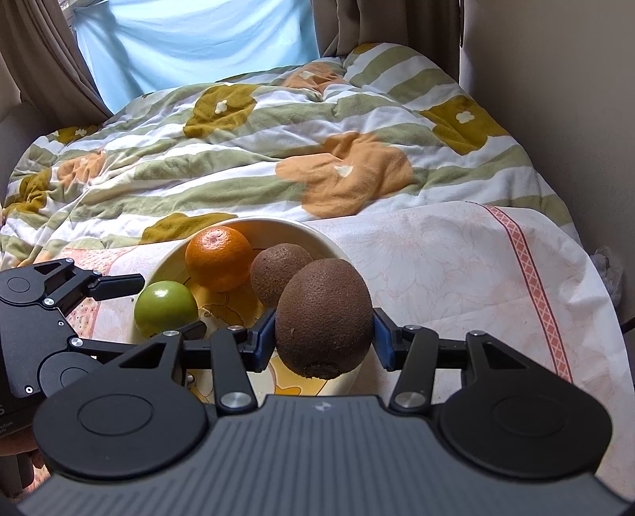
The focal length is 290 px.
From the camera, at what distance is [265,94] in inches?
29.66

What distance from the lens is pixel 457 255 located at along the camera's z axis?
25.9 centimetres

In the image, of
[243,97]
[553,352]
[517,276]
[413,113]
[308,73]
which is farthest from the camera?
[308,73]

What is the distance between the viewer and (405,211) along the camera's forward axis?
0.307 meters

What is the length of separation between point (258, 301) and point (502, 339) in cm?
21.1

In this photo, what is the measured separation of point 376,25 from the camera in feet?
2.789

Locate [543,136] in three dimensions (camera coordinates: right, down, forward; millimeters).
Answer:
(690, -333, 684)

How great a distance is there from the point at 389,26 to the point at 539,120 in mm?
634

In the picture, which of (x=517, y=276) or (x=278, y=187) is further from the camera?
(x=278, y=187)

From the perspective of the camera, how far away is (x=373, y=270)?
10.33 inches

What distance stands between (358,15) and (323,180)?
734 millimetres

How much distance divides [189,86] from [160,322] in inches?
39.71

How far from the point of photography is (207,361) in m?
0.087

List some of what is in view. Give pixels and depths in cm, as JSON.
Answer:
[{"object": "pale floral cloth", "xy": [456, 269], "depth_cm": 25.0}, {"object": "blue curtain", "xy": [198, 35], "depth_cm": 103.7}]

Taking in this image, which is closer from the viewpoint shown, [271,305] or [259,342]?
[259,342]

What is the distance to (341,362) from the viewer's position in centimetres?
11.3

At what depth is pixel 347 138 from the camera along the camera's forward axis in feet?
2.200

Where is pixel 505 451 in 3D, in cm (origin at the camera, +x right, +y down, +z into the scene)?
(3.4, 3.8, 3.6)
